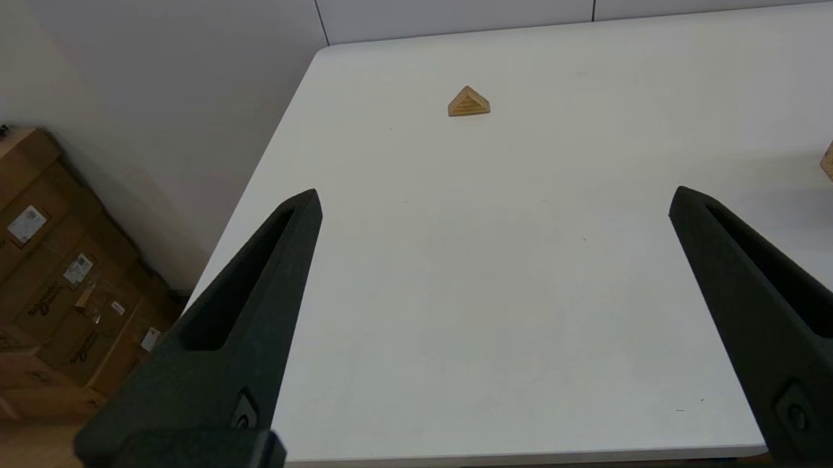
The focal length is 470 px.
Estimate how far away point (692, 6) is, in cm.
67.2
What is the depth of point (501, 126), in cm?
50.8
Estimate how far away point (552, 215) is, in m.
0.40
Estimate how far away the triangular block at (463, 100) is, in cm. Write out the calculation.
Actual size ~ 3.9 cm
Edge pixels: (450, 102), (485, 98)
Size in pixels = sqrt((485 - 450)**2 + (102 - 98)**2) = 35 px
Depth = focal length * actual size / size in pixels = 470 * 3.9 / 35 = 52.4 cm
